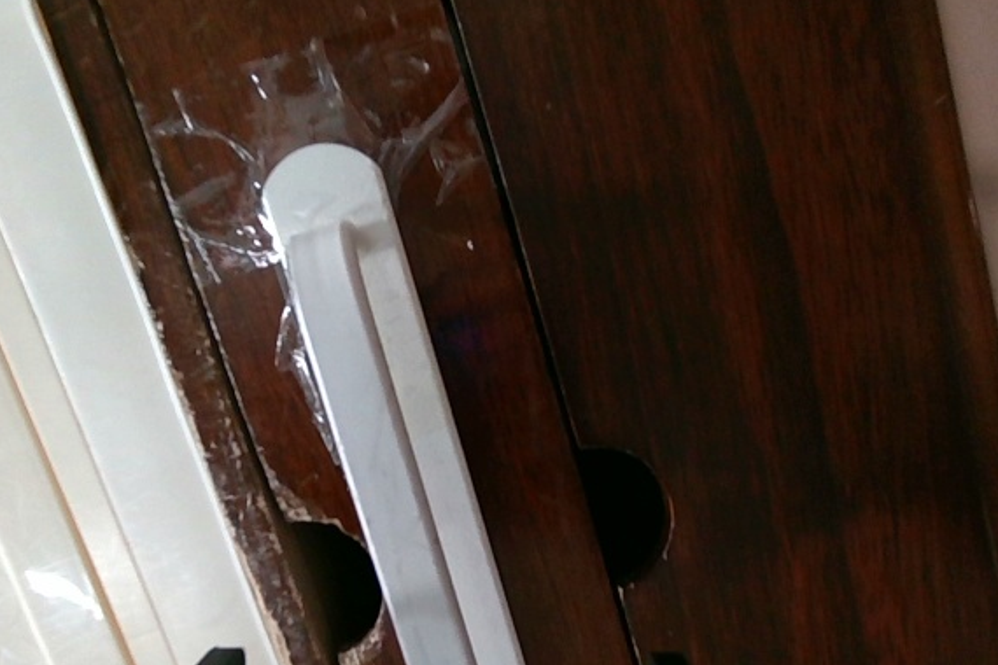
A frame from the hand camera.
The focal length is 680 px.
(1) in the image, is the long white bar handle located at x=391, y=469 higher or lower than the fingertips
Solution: Higher.
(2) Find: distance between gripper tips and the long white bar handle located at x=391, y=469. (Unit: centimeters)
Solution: 4.4 centimeters.
